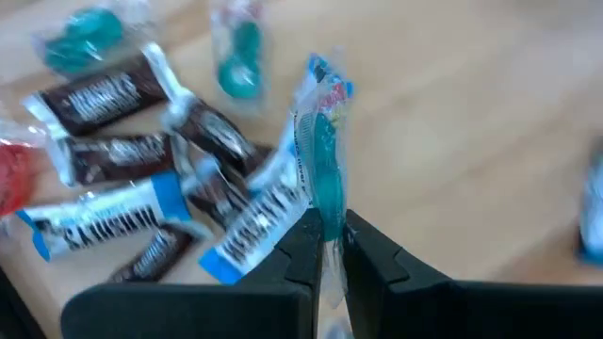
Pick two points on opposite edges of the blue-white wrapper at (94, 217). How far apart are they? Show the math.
Physical size ≈ 8.8 cm
Endpoints: (33, 235), (181, 194)
Apparent size = √((181 - 33)² + (235 - 194)²) = 154 px
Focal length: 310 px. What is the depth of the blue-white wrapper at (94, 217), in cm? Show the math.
Distance from the camera = focal length × physical size / apparent size = 310 × 8.8 / 154 = 17.7 cm
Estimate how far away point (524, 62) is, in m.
0.21
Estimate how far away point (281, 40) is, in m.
0.19
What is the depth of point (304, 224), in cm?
9.0
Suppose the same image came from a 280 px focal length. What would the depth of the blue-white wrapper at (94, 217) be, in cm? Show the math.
Distance from the camera = focal length × physical size / apparent size = 280 × 8.8 / 154 = 16.0 cm
